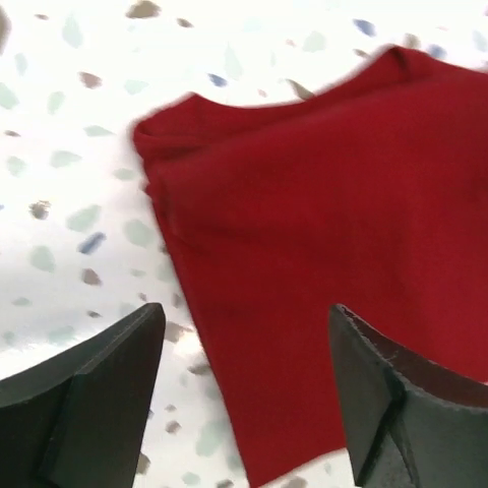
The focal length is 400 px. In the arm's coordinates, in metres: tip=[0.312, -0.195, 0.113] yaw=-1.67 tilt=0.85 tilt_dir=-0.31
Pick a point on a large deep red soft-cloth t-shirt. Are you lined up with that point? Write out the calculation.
Large deep red soft-cloth t-shirt: pixel (372, 195)
Going straight down, the gripper lands at: (216, 286)
Gap right in the image ≈ 0.099 m
Gap up in the image ≈ 0.056 m
Image right, in the arm's axes = (cos(yaw), sin(yaw)) = (cos(-1.67), sin(-1.67)) = (-0.099, -0.995)
Image up, in the arm's axes = (-sin(yaw), cos(yaw)) = (0.995, -0.099)
Move = gap right * image right + gap up * image up = 0.099 * (-0.099, -0.995) + 0.056 * (0.995, -0.099) = (0.046, -0.104) m
New position = tip + move = (0.312, -0.195) + (0.046, -0.104) = (0.358, -0.299) m
Length of the move = sqrt(0.046^2 + (-0.104)^2) = 0.114 m
Lined up (within 0.02 m)? 0.114 >= 0.02, so no
